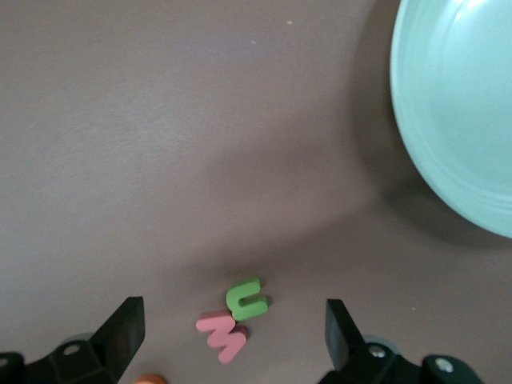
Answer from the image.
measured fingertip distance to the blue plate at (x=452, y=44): 18.9 cm.
